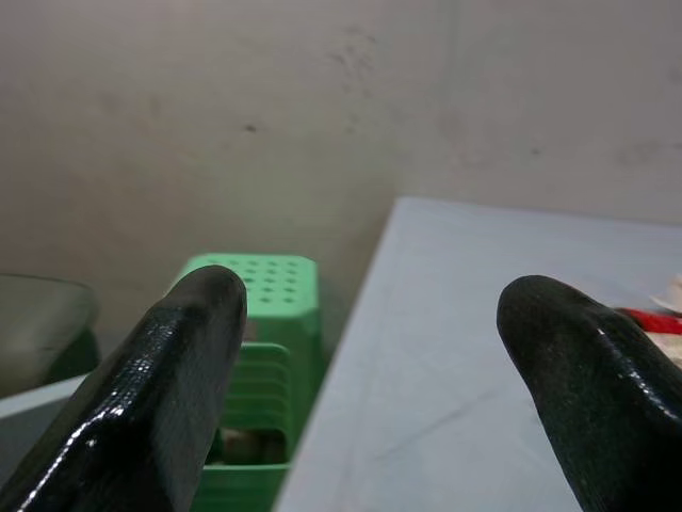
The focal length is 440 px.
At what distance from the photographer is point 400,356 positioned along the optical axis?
33.5cm

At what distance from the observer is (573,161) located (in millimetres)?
842

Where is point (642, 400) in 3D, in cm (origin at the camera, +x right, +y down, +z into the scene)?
(4.2, 2.0, 6.0)

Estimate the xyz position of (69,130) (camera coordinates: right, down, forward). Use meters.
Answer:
(-0.608, -0.274, 0.947)

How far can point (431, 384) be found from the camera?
12.01 inches

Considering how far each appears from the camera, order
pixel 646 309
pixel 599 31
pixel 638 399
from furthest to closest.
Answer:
pixel 599 31
pixel 646 309
pixel 638 399

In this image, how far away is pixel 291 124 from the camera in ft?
2.868

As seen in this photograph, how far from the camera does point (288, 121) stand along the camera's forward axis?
87.4 centimetres

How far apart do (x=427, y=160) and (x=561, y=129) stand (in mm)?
261

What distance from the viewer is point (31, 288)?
789mm

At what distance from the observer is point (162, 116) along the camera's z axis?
903mm

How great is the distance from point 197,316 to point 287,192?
2.840 ft

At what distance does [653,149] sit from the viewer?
0.823 m

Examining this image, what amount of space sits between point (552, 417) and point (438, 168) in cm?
83.0

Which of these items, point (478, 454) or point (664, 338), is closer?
point (478, 454)

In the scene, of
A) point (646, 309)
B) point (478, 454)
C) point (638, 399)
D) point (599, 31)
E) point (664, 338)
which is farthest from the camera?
point (599, 31)

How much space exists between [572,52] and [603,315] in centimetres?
91.9

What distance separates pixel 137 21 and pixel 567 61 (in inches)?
32.92

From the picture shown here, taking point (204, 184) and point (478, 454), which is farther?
point (204, 184)

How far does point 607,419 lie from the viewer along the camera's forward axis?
0.066 metres

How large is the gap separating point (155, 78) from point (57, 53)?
217mm

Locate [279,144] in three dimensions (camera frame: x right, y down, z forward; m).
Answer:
(-0.135, -0.227, 0.890)

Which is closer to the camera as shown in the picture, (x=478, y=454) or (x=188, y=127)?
(x=478, y=454)
